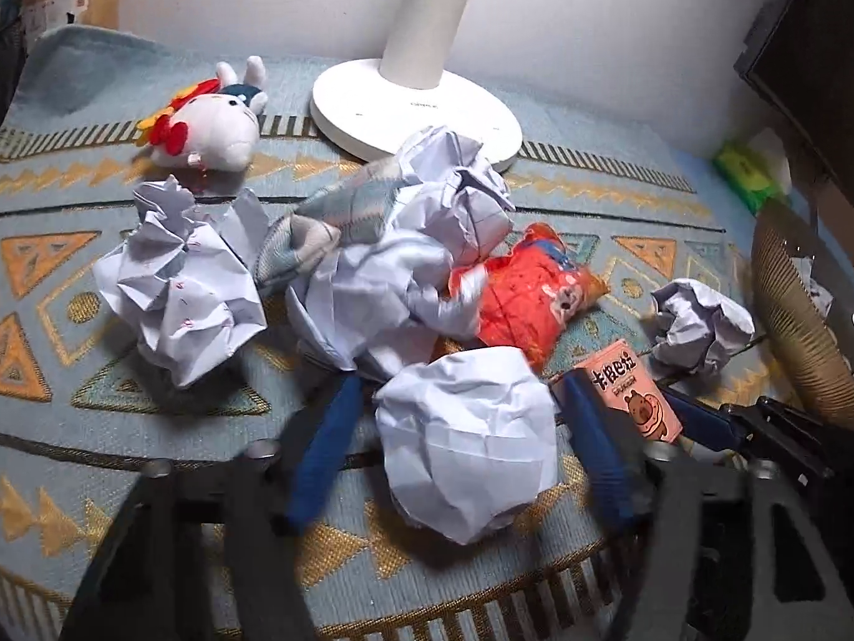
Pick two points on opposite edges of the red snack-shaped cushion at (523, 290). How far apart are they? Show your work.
True size ≈ 4.6 cm
Edge pixels: (486, 260), (565, 325)
Size in pixels = sqrt((565 - 486)^2 + (325 - 260)^2) = 102 px
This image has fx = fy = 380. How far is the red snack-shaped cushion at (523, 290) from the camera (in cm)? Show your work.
Depth = focal length * true size / size in pixels = 380 * 4.6 / 102 = 17.1 cm
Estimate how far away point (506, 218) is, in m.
0.163
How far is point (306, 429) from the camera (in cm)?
8.3
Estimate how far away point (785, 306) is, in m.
0.208
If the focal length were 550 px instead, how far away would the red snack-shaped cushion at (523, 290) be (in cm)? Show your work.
Depth = focal length * true size / size in pixels = 550 * 4.6 / 102 = 24.8 cm
